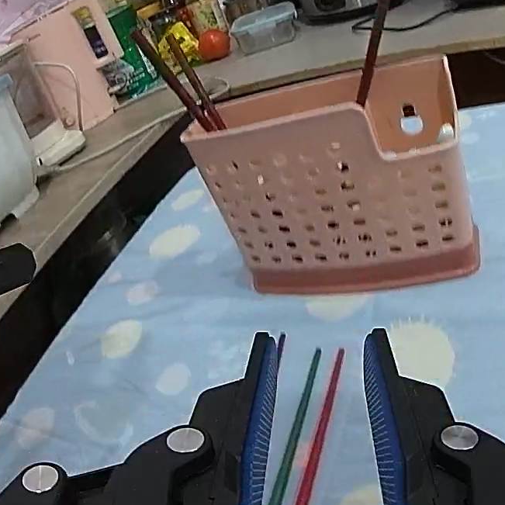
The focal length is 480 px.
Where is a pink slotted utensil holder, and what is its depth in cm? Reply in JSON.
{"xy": [339, 193], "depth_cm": 31.7}
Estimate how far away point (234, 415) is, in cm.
8.7
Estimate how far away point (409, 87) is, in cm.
32.2
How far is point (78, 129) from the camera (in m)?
0.80
